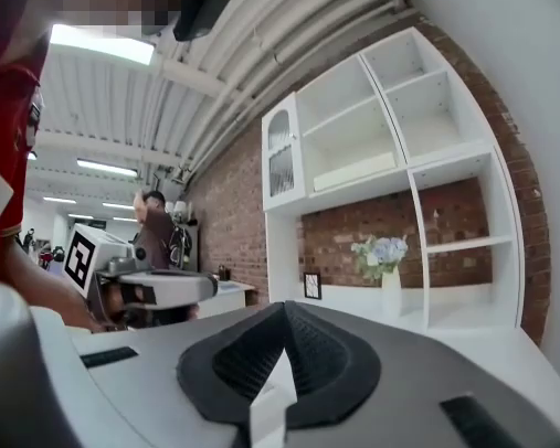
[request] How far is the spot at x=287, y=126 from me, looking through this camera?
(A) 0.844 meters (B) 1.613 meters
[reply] (A) 0.844 meters
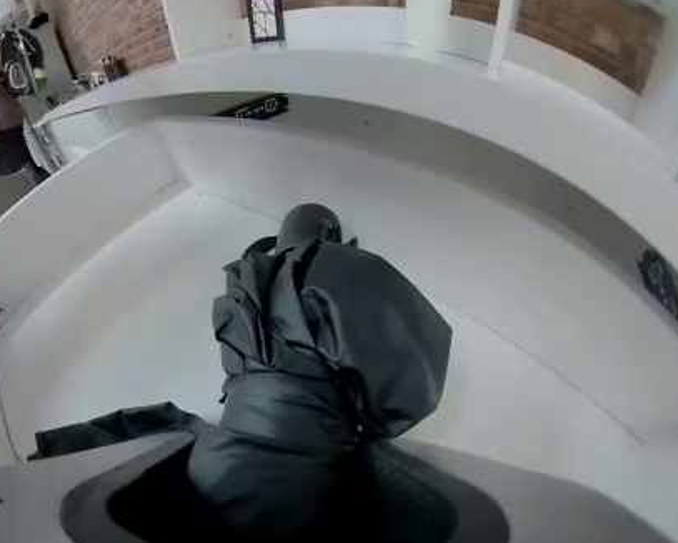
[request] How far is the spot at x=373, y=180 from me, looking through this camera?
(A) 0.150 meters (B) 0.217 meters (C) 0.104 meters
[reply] (A) 0.150 meters
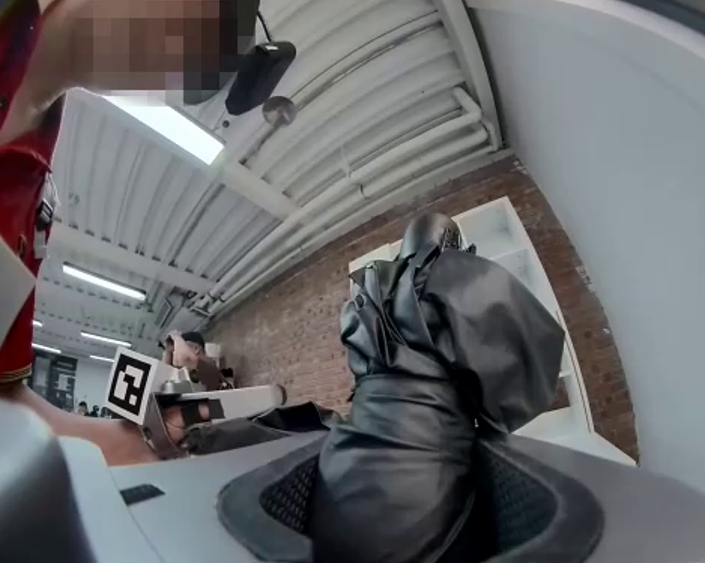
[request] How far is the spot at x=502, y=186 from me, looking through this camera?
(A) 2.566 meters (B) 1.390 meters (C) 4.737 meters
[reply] (B) 1.390 meters
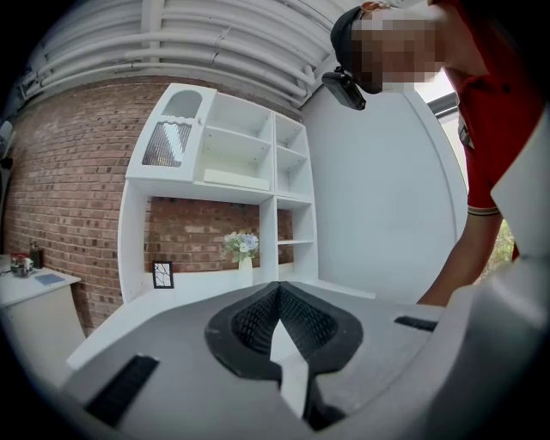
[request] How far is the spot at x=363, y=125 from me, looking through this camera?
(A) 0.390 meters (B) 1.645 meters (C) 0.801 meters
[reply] (C) 0.801 meters
